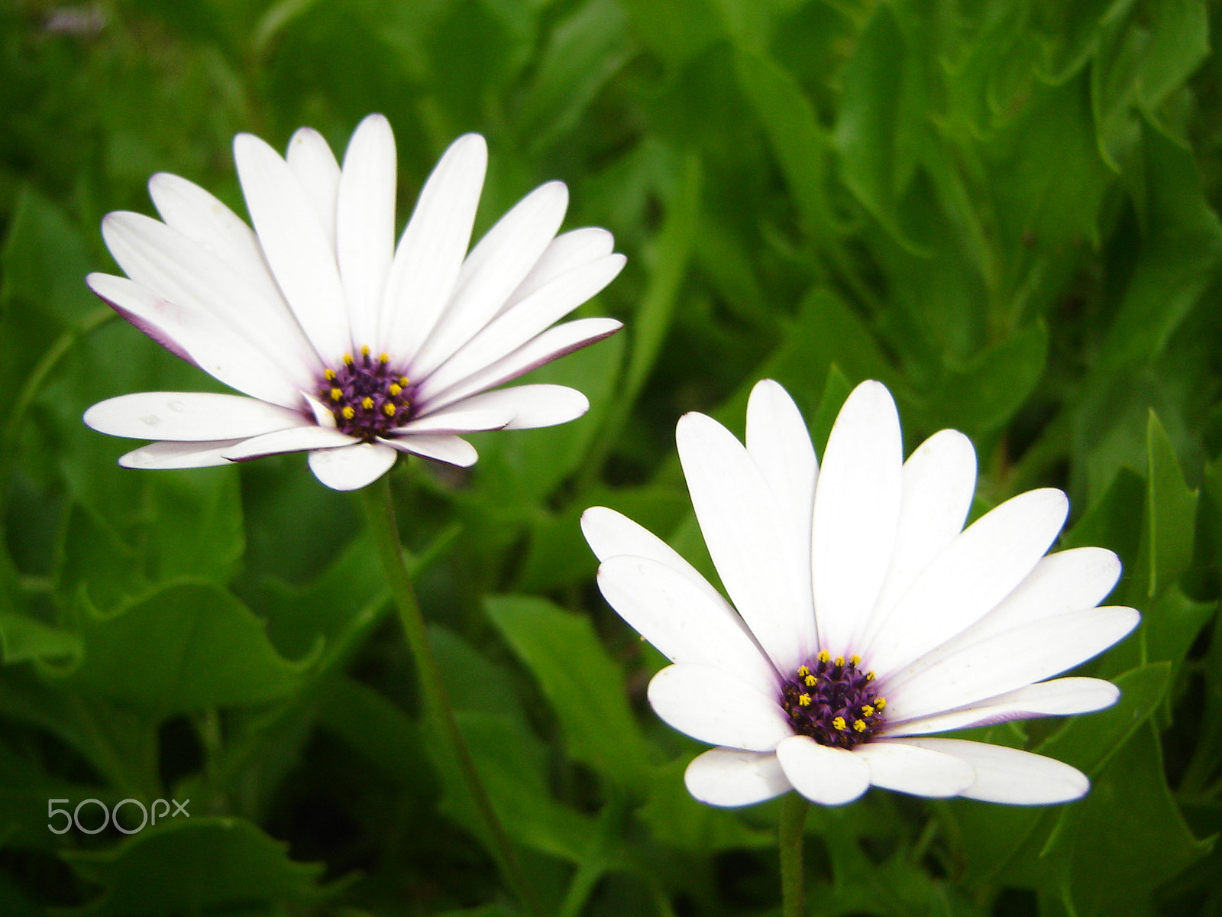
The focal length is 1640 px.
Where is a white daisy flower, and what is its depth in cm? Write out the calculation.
Location: (861, 610)
Endpoints: (582, 527), (1115, 688)
Span in pixels = sqrt((1115 - 582)^2 + (688 - 527)^2) = 557 px
True span ≈ 5.9 cm
Depth = focal length * true span / span in pixels = 1640 * 5.9 / 557 = 17.4 cm
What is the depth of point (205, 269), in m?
0.193
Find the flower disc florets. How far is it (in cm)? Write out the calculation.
Location: (834, 701)
Endpoints: (786, 680), (881, 723)
Span in pixels = sqrt((881 - 786)^2 + (723 - 680)^2) = 104 px
True span ≈ 1.1 cm
Depth = focal length * true span / span in pixels = 1640 * 1.1 / 104 = 17.3 cm
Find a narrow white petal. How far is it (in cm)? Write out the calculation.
Location: (855, 513)
Endpoints: (837, 653), (874, 382)
Span in pixels = sqrt((874 - 837)^2 + (653 - 382)^2) = 274 px
True span ≈ 3.0 cm
Depth = focal length * true span / span in pixels = 1640 * 3.0 / 274 = 18.0 cm
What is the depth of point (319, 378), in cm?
20.2
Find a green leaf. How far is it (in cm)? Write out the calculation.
Location: (183, 652)
Endpoints: (85, 645), (311, 662)
Span in pixels = sqrt((311 - 85)^2 + (662 - 645)^2) = 227 px
True span ≈ 2.9 cm
Depth = focal length * true span / span in pixels = 1640 * 2.9 / 227 = 21.0 cm
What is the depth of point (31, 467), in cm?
26.8
